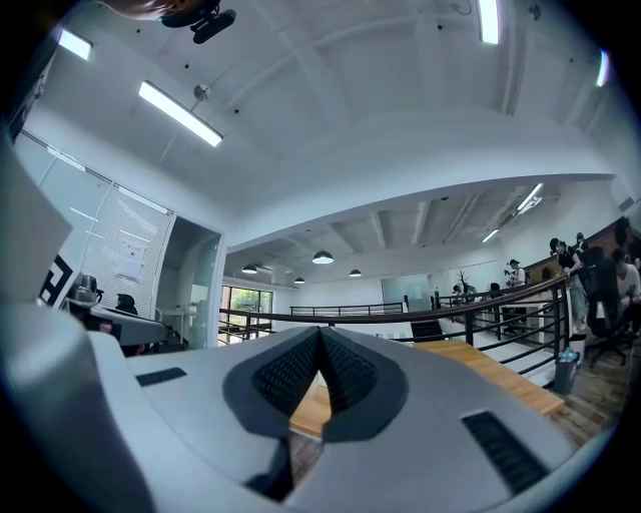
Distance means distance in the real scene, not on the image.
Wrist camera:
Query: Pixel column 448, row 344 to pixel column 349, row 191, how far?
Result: The distance of pixel column 448, row 344 from pixel column 349, row 191 is about 1.80 metres.
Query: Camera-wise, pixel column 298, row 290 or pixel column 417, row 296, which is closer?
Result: Of pixel column 298, row 290 and pixel column 417, row 296, nearest the camera position is pixel column 417, row 296.
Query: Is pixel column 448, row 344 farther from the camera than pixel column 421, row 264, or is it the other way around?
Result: Ranking pixel column 448, row 344 and pixel column 421, row 264 by depth, the farther comes out as pixel column 421, row 264.
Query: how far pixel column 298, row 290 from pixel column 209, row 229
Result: The segment joining pixel column 298, row 290 and pixel column 209, row 229 has a length of 6.74 metres.
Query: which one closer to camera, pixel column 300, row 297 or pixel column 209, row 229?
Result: Of the two, pixel column 300, row 297 and pixel column 209, row 229, the one nearest the camera is pixel column 209, row 229.
